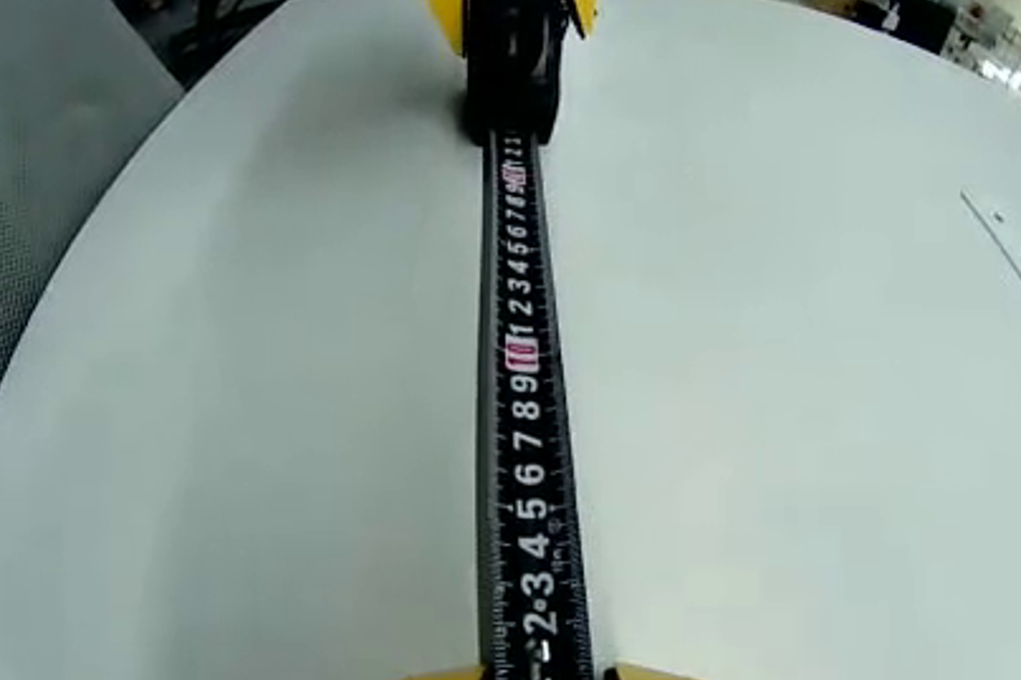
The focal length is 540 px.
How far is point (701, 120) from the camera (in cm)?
26.9
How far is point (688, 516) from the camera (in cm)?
15.2
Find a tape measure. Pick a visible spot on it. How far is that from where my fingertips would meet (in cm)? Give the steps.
Where the fingertips would meet: at (551, 663), depth ≈ 12.5 cm
Tape measure: at (534, 595), depth ≈ 12.6 cm
Forward = object depth − fingertip depth = 12.6 − 12.5 = 0.1 cm
Right of the fingertips ≈ -0.4 cm
Down from the fingertips ≈ -1.9 cm
Total distance = √(forward² + right² + down²) = √(0.1² + (-0.4)² + (-1.9)²) = 1.9 cm
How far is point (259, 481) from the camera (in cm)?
15.3
